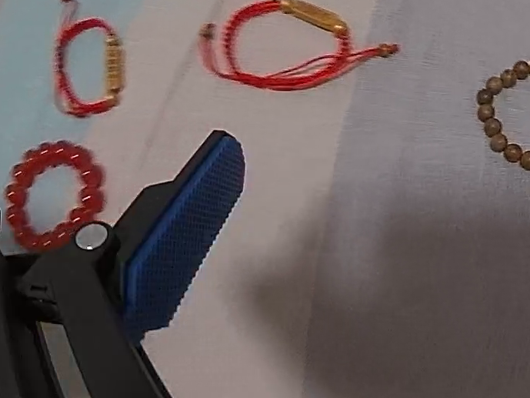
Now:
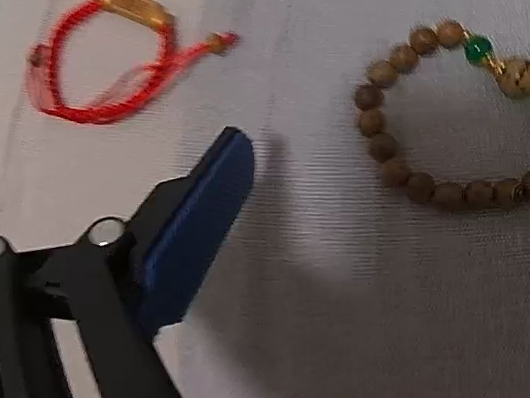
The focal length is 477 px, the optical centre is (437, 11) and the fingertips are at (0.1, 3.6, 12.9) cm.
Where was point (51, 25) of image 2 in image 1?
[226, 10]
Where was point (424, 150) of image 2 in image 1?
[517, 132]
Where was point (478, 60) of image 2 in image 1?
out of view
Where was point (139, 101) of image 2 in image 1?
[319, 78]
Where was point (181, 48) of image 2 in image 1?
[353, 48]
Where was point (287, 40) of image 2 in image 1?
[432, 55]
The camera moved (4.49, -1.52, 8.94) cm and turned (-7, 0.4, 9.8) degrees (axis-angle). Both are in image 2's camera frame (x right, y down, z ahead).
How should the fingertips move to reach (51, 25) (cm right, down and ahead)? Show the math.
Same point in image 1: (226, 10)
Lens distortion: too large to triangulate
Estimated depth ≈ 15.4 cm
Right of the camera ≈ -16.5 cm
Down from the camera ≈ 0.6 cm
From the fingertips = (right, down, depth) − fingertips = (-16.5, 0.6, 15.4) − (0.1, 3.6, 12.9) = (-16.6, -3.0, 2.5) cm
Is that point where the fingertips would close? no
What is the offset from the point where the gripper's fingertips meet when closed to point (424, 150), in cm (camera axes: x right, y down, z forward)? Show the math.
Same point in image 1: (517, 132)
Lens distortion: small
With the camera's turn undone = (517, 132) rotated by (7, -0.4, -9.8) degrees = (526, 57)
Disparity in x = 526 − 424 = 102 px
Pixels from centre = 526 − 437 = 89 px
Depth = (focal length × move right − pixels from centre × move ahead) / disparity = (477 × 4.49 − 89 × 8.94) / 102 = (2141.73 − 795.66) / 102 = 1346.07 / 102 = 13.2 cm
Right of the camera = (x − centre x) × depth / focal length = (424 − 437) × 13.2 / 477 = -0.4 cm
Down from the camera = (y − centre y) × depth / focal length = (150 − 11) × 13.2 / 477 = 3.8 cm
From the fingertips = (right, down, depth) − fingertips = (-0.4, 3.8, 13.2) − (0.1, 3.6, 12.9) = (-0.5, 0.2, 0.3) cm
Is that point where the fingertips would close? yes
